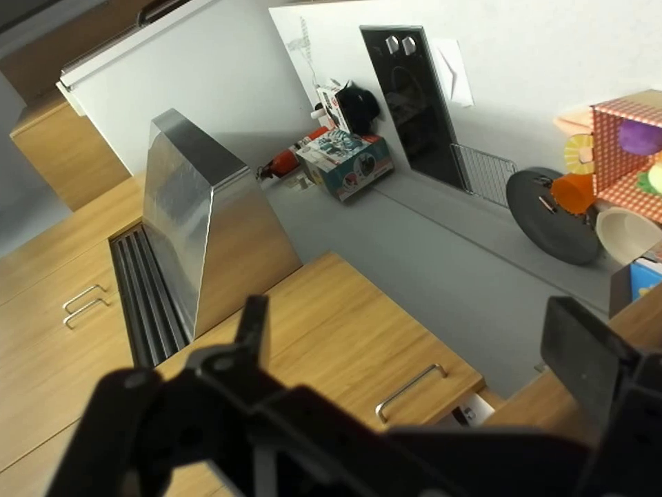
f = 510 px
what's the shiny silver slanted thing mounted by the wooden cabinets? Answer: a metal range hood
How far is pixel (87, 141) from where the picture was taken? Answer in m. Return JSON. Answer: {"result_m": 2.62}
Say the depth of the metal range hood at (247, 221). Answer in m. Return JSON. Answer: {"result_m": 0.94}
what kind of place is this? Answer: It looks like a kitchen with wood-finish cabinets and a grey countertop.
Could you tell me how far apart pixel (310, 108) and the metal range hood at (247, 221) really are? Answer in m. Return JSON. Answer: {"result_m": 1.42}
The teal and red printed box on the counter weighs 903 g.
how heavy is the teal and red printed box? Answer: 903 g
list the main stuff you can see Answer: Wooden cabinets with metal handles, a range hood, a black cooktop-like panel, a wire rack, a dark round pan or plate, an orange cup, a white bowl, a teal and red box and a red-checkered box.
